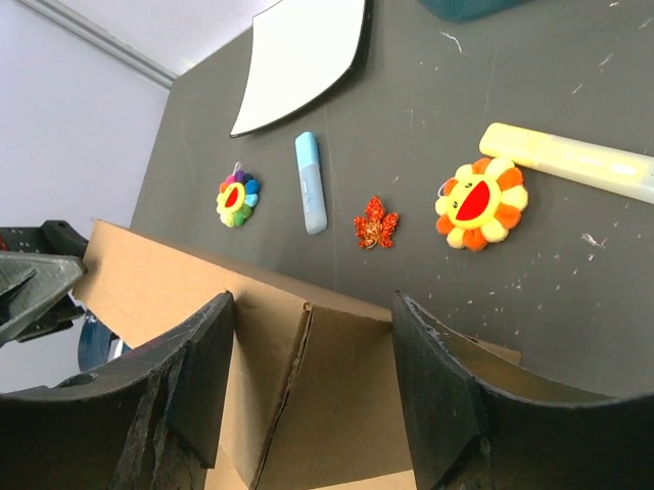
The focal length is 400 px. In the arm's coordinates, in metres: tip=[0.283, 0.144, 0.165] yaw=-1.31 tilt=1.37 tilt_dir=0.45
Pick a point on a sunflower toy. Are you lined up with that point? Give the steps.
Sunflower toy: at (482, 201)
Spot straight below the gripper: (317, 302)
Offset right in the picture ≈ 0.022 m
Offset up in the picture ≈ 0.094 m
Picture right, in the arm's axes = (cos(yaw), sin(yaw)) = (cos(-1.31), sin(-1.31)) = (0.258, -0.966)
Picture up, in the arm's axes = (-sin(yaw), cos(yaw)) = (0.966, 0.258)
Move = offset right × picture right + offset up × picture up = 0.022 × (0.258, -0.966) + 0.094 × (0.966, 0.258) = (0.096, 0.003) m
Goal = tip + move = (0.283, 0.144) + (0.096, 0.003) = (0.379, 0.147) m
Distance to move = √(0.096² + 0.003²) = 0.096 m
Lined up (within 0.02 m)? 0.096 ≥ 0.02, so no
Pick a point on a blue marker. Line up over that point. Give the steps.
Blue marker: at (305, 143)
Spot straight below the gripper: (317, 302)
Offset right in the picture ≈ -0.150 m
Offset up in the picture ≈ 0.234 m
Picture right, in the arm's axes = (cos(yaw), sin(yaw)) = (cos(-1.31), sin(-1.31)) = (0.258, -0.966)
Picture up, in the arm's axes = (-sin(yaw), cos(yaw)) = (0.966, 0.258)
Move = offset right × picture right + offset up × picture up = -0.150 × (0.258, -0.966) + 0.234 × (0.966, 0.258) = (0.187, 0.205) m
Goal = tip + move = (0.283, 0.144) + (0.187, 0.205) = (0.470, 0.349) m
Distance to move = √(0.187² + 0.205²) = 0.277 m
Already lined up (within 0.02 m)? 0.277 ≥ 0.02, so no
